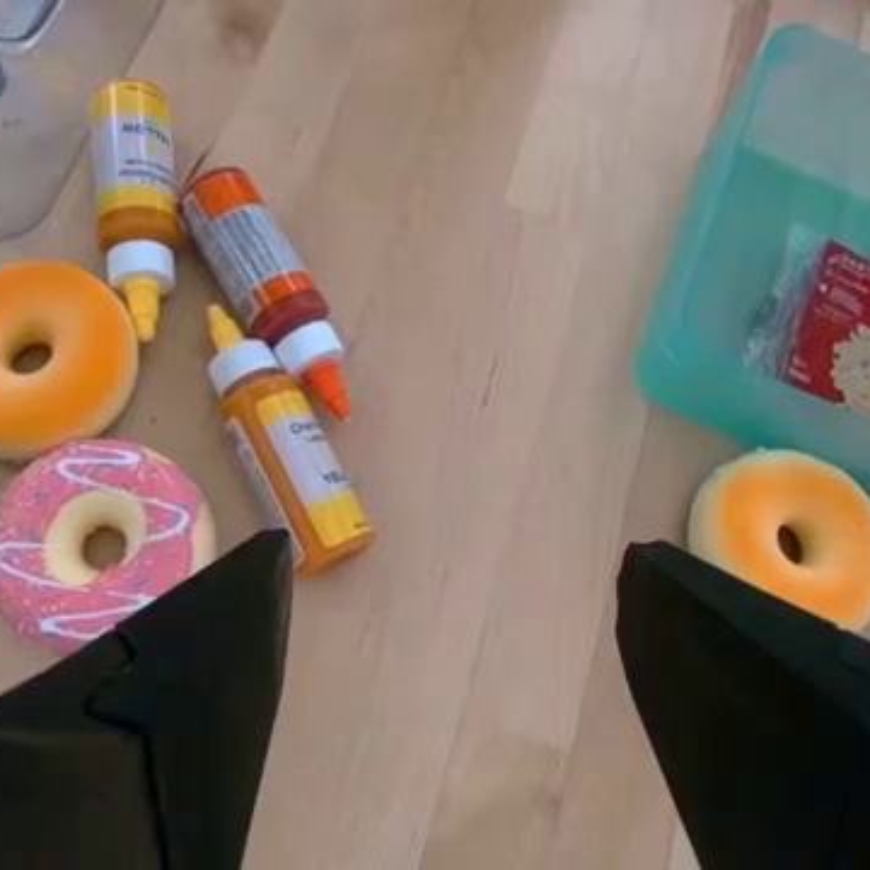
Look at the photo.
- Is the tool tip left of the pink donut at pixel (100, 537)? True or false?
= false
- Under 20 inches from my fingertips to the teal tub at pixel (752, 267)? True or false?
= true
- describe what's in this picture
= A black gripper is over a tabletop with toy-like donuts, some squeeze bottles, a teal container holding a red packet, and part of a clear container in the corner.
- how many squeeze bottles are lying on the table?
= There are three squeeze bottles.
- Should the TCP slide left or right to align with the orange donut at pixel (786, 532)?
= right
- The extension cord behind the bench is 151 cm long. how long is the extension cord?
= 151 cm
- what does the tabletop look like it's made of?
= It looks like wood.
